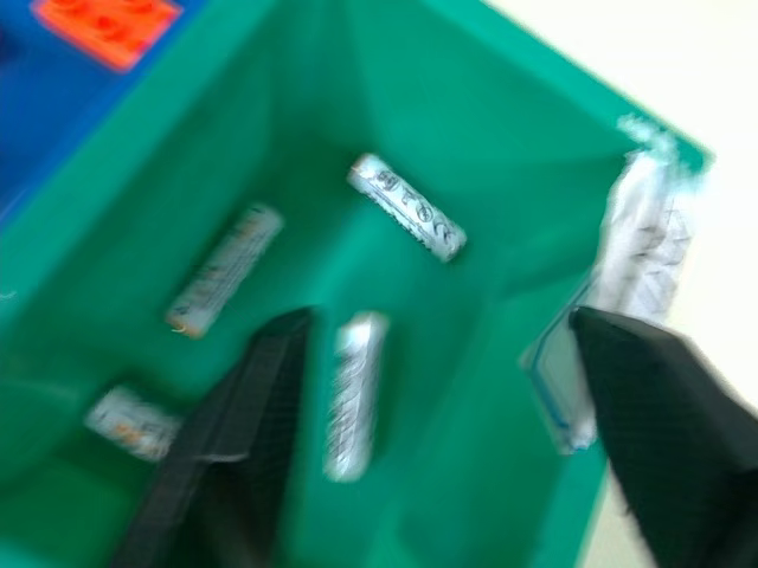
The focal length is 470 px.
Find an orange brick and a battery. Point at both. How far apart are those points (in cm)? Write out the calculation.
Orange brick: at (116, 30), depth ≈ 17.4 cm
Battery: at (370, 176), depth ≈ 18.4 cm
Gap in the image plane ≈ 10.9 cm
Depth gap = 18.4 − 17.4 = 1.0 cm
Total distance = √(gap in the image plane² + depth gap²) = √(10.9² + 1.0²) = 10.9 cm
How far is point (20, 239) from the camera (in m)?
0.090
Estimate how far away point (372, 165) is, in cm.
18.5
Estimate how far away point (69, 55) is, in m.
0.179
